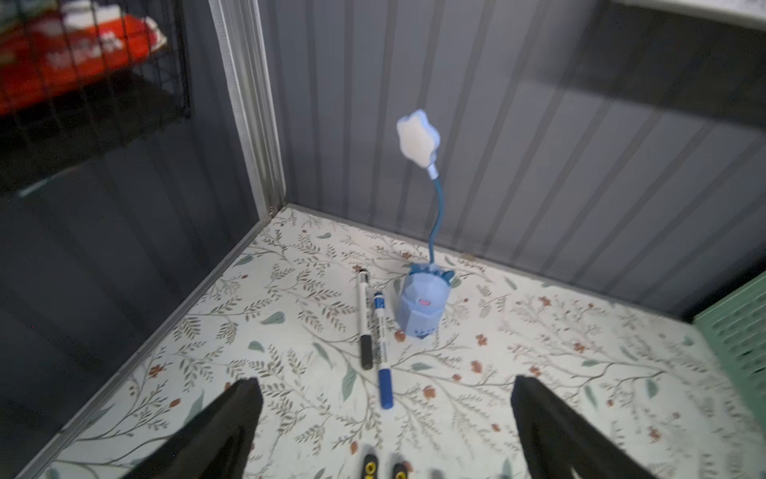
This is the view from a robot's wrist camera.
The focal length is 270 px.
Input: Left or right: which way must the jaws travel to line up with the blue desk lamp at (422, 307)? Tell me briefly.
Output: My answer: right.
Input: distance from camera to the blue desk lamp at (422, 307)? Answer in a sentence.
Output: The camera is 32.6 cm from the blue desk lamp at (422, 307).
